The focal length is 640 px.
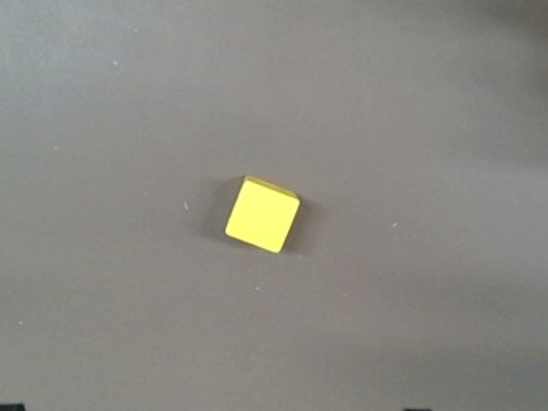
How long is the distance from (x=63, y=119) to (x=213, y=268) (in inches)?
7.65

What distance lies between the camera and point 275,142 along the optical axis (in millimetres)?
579

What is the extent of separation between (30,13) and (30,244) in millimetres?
211

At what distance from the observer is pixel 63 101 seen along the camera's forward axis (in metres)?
0.573

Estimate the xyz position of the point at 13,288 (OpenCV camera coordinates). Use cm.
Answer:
(-24.7, 7.9, 60.0)

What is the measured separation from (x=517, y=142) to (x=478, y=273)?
126 millimetres

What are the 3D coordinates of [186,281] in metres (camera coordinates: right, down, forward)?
(-0.082, 0.072, 0.599)

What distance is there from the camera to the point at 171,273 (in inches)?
23.52

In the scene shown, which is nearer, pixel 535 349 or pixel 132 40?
pixel 132 40

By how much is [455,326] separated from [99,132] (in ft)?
1.236

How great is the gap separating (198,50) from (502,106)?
278mm

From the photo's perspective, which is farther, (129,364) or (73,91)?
(129,364)

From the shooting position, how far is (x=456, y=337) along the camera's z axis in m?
0.605

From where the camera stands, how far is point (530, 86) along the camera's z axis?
0.570 m

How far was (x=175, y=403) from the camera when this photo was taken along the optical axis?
61.6cm

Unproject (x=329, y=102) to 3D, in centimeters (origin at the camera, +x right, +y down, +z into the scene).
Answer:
(5.0, -9.3, 57.3)

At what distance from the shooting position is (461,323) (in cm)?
60.3

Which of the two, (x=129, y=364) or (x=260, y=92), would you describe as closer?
(x=260, y=92)

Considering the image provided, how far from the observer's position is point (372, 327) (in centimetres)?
60.5

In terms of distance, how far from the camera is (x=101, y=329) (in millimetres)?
606

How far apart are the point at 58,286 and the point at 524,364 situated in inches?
17.61
